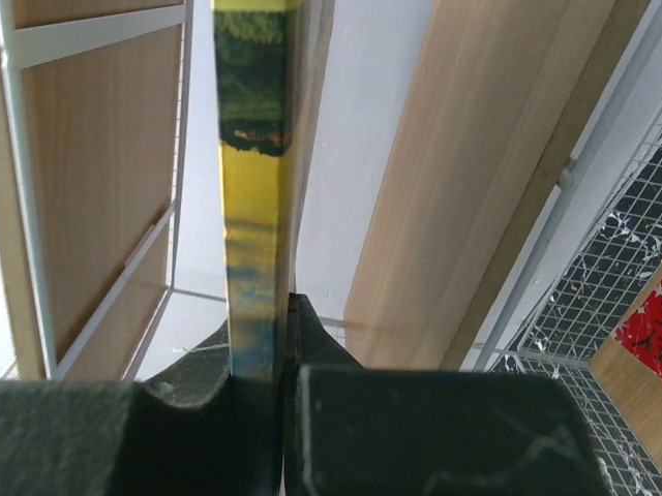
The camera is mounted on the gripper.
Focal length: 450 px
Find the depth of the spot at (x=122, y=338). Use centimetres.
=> 27.6cm or so.
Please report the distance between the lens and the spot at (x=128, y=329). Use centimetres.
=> I'd say 28.8cm.
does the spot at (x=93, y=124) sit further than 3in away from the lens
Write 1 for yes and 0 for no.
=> 1
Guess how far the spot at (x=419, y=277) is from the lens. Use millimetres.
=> It's 234mm away.
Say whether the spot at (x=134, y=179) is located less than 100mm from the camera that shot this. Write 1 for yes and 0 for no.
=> 0
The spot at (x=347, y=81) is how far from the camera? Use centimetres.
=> Roughly 42.9cm.
